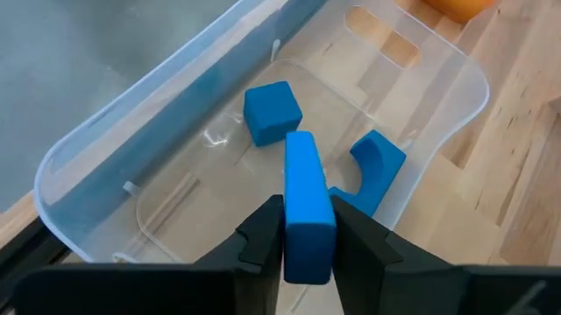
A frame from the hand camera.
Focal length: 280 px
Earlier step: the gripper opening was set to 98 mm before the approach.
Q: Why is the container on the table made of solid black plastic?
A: The container isn't solid black; it is clear, see-through plastic.
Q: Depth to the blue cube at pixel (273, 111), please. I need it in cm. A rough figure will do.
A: The distance from the camera to the blue cube at pixel (273, 111) is 18cm.
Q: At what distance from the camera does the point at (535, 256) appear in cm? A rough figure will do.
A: Measured from the camera, the point at (535, 256) is 22cm away.
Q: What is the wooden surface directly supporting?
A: The see-through container
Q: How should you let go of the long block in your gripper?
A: Lower it gently into an empty part of the container before opening your fingers, so it doesn't drop onto the other pieces.
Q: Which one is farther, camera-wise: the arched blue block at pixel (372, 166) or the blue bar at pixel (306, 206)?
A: Comparing the arched blue block at pixel (372, 166) with the blue bar at pixel (306, 206), the object at greater depth is the arched blue block.
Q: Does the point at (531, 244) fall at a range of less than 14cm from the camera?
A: no
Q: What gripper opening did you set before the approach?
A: 98 mm
